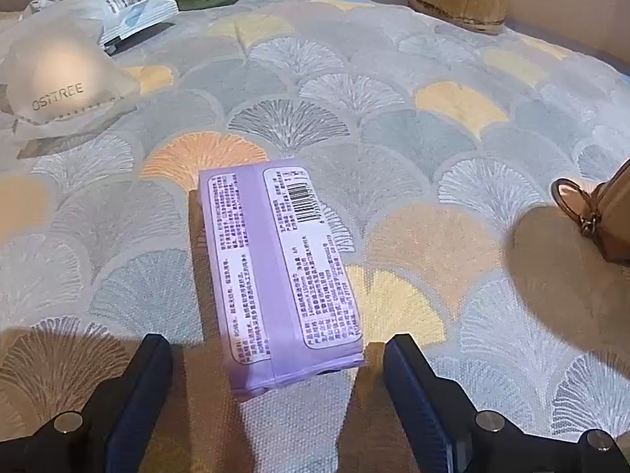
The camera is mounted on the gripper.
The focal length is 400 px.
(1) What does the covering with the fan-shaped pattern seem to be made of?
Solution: Woven fabric
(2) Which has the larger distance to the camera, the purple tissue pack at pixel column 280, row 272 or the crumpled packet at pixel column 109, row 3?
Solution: The crumpled packet.
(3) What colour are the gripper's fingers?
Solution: The gripper's fingers are black.
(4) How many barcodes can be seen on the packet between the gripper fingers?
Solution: One barcode
